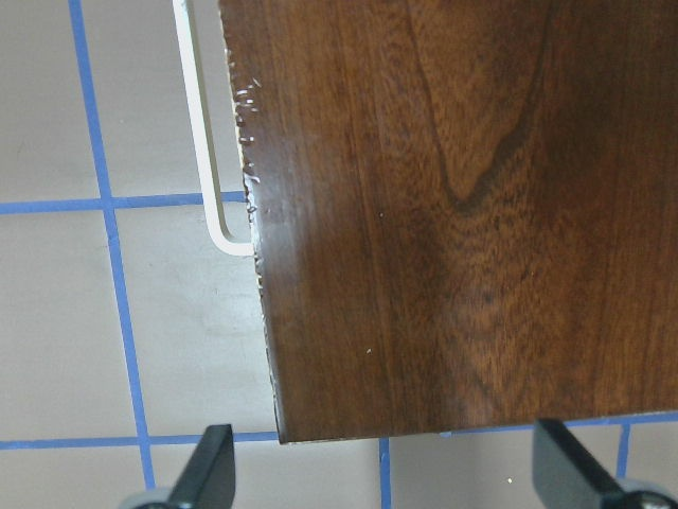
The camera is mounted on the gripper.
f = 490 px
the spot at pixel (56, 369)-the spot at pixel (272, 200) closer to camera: spot at pixel (272, 200)
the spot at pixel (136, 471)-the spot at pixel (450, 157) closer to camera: spot at pixel (450, 157)
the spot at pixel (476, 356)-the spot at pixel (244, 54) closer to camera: spot at pixel (244, 54)
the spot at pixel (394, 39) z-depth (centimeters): 21.0
